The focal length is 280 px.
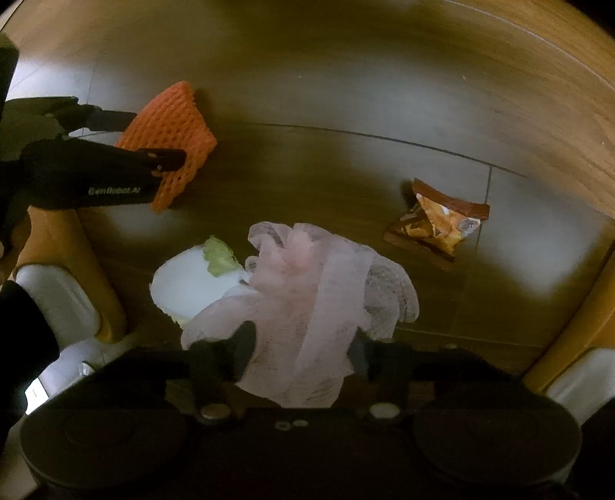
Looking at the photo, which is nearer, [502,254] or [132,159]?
[132,159]

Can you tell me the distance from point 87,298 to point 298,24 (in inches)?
13.54

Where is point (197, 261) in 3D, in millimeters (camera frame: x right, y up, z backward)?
(-87, 0, -229)

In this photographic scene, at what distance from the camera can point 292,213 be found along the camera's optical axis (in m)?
0.22

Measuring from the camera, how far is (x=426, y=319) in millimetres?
221

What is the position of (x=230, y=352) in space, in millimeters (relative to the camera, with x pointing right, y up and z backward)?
(-25, -32, -96)

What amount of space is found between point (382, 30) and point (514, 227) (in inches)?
7.33

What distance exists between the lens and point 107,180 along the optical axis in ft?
0.38

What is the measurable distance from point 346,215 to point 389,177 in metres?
0.04

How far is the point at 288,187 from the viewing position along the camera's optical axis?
211 millimetres

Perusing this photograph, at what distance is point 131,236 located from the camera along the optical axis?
0.26 m

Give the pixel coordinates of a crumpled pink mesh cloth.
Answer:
[315,296]

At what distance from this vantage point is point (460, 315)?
213mm

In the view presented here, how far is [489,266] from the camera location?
19.6cm

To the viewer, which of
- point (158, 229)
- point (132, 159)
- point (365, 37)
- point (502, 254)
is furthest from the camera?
point (158, 229)

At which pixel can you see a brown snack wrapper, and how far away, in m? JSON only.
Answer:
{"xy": [438, 227], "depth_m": 0.164}

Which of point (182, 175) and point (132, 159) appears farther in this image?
point (182, 175)

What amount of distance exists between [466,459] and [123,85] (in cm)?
35.0

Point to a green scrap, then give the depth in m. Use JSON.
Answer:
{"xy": [191, 280], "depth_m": 0.228}

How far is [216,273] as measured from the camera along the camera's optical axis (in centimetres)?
23.2
